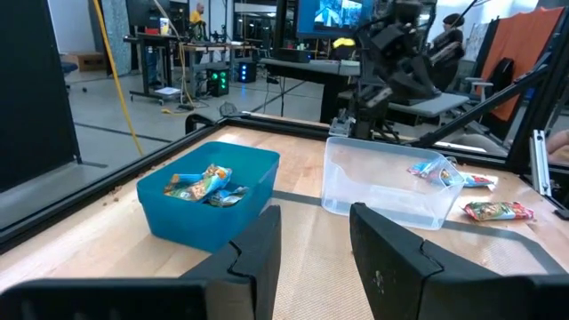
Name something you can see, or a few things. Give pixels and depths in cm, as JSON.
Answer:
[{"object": "blue bin", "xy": [206, 185], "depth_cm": 37.5}]

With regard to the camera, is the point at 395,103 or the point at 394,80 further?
the point at 395,103

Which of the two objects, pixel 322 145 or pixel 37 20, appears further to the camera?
pixel 37 20

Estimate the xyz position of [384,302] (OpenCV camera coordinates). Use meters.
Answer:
(0.027, 0.038, 0.078)

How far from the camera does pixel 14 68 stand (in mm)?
1720

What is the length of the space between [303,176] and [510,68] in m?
4.14

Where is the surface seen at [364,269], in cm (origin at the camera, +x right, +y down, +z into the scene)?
(2.5, 3.4, 9.1)

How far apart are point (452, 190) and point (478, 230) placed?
91mm

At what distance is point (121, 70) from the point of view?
4663mm

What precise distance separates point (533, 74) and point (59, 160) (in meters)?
2.67

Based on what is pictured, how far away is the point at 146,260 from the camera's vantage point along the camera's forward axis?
0.31m

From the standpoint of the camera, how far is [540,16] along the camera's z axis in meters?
3.20

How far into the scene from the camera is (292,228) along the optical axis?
0.39 metres

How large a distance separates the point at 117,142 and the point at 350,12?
2.41m

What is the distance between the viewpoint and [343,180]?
0.42m

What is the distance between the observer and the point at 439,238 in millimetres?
396

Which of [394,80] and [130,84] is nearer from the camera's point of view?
[394,80]

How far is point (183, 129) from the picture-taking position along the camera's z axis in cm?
316.3
